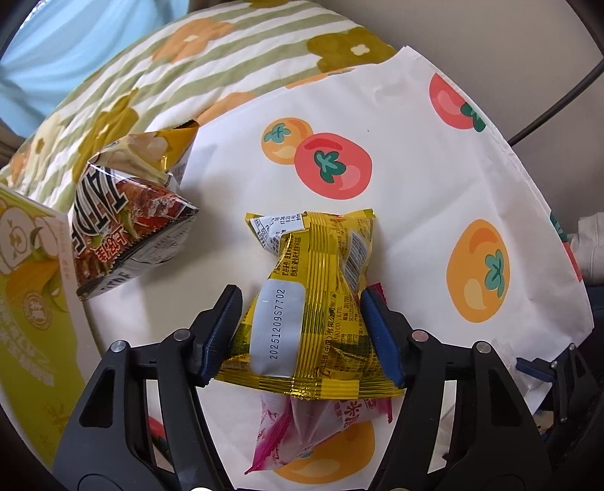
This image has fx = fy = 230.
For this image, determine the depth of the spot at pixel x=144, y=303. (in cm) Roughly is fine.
Close to 14 cm.
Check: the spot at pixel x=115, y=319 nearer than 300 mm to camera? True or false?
true
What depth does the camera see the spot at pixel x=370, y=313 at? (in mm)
The camera is 90 mm from the spot at pixel x=370, y=313.
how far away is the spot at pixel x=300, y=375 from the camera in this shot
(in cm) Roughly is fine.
It's 8 cm away.
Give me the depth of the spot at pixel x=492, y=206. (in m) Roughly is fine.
Depth: 0.16 m.
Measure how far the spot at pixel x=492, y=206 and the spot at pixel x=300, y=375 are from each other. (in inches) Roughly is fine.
About 8 in.
